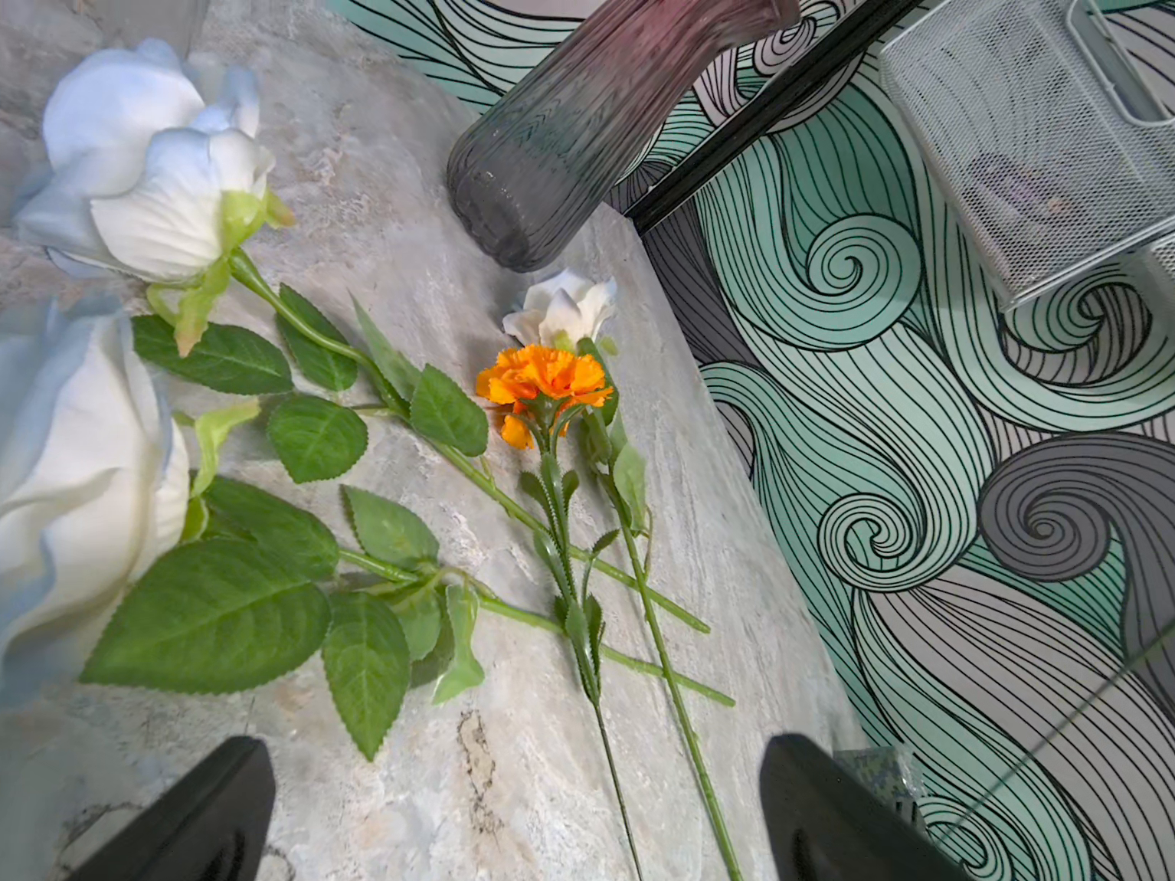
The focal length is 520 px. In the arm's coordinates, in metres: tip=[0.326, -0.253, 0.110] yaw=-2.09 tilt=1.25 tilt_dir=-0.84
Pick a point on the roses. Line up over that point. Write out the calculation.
Roses: pixel (20, 492)
Spot straight below the gripper: (282, 813)
Offset right in the image: about -0.086 m
Offset up in the image: about 0.036 m
Image right, in the arm's axes = (cos(yaw), sin(yaw)) = (cos(-2.09), sin(-2.09)) = (-0.496, -0.868)
Image up, in the arm's axes = (-sin(yaw), cos(yaw)) = (0.868, -0.496)
Move = offset right * image right + offset up * image up = -0.086 * (-0.496, -0.868) + 0.036 * (0.868, -0.496) = (0.074, 0.057) m
Goal = tip + move = (0.326, -0.253) + (0.074, 0.057) = (0.400, -0.196) m
Length of the move = sqrt(0.074^2 + 0.057^2) = 0.093 m
Lined up before moving (within 0.02 m)? 0.093 >= 0.02, so no
